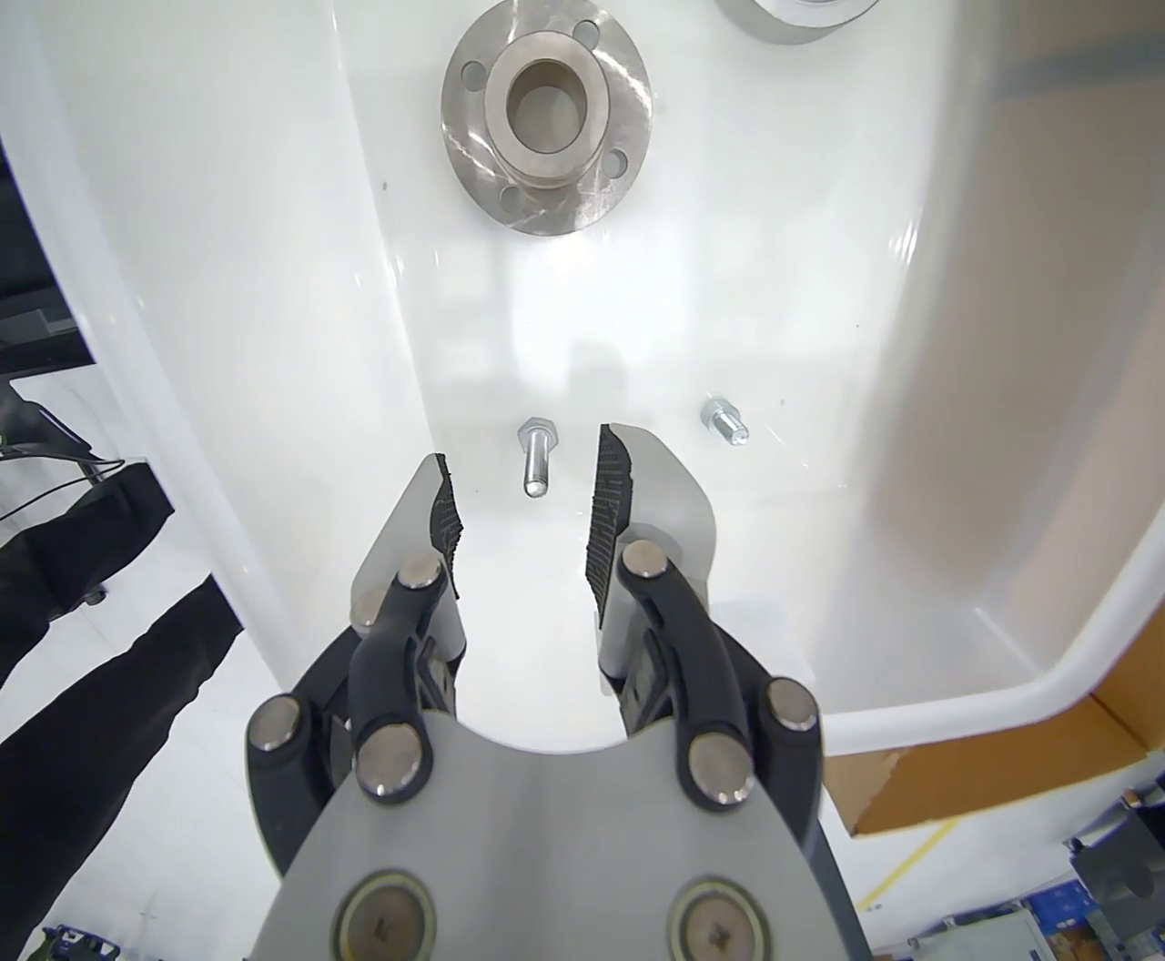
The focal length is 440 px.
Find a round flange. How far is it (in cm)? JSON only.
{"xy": [548, 185], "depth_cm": 11.4}
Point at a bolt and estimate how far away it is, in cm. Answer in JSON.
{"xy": [722, 419], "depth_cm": 15.5}
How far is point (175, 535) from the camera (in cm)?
98.6
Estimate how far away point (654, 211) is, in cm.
13.2
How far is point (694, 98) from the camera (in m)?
0.117
